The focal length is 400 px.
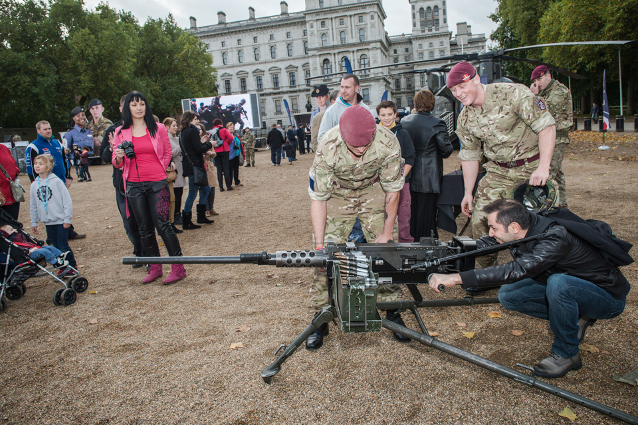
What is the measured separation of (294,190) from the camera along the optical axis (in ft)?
40.6

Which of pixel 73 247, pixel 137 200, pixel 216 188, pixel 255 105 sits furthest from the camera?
pixel 255 105

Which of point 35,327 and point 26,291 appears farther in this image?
point 26,291

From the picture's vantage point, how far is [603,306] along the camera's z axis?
2723mm

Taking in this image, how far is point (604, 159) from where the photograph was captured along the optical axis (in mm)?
12922

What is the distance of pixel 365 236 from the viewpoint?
3.65 meters

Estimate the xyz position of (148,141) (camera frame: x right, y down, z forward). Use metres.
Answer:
(-2.10, -0.88, 4.89)

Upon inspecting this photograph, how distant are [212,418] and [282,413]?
473 mm

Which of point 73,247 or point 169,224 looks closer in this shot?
point 169,224

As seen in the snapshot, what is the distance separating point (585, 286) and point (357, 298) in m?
1.62

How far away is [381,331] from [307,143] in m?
27.4

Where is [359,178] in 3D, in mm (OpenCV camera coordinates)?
(346, -289, 3420)

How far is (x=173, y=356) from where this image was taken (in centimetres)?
349

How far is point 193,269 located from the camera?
5910 mm

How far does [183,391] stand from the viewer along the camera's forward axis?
3.00m

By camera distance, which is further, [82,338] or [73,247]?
[73,247]

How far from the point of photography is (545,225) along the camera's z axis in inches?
107

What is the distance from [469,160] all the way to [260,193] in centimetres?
850

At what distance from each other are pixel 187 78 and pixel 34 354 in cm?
5161

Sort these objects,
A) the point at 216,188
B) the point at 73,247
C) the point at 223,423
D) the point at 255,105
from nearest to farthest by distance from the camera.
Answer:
the point at 223,423 → the point at 73,247 → the point at 216,188 → the point at 255,105

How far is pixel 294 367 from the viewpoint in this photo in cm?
322

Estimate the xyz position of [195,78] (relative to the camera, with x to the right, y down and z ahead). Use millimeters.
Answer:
(-16086, -17473, 51812)

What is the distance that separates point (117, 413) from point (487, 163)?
159 inches
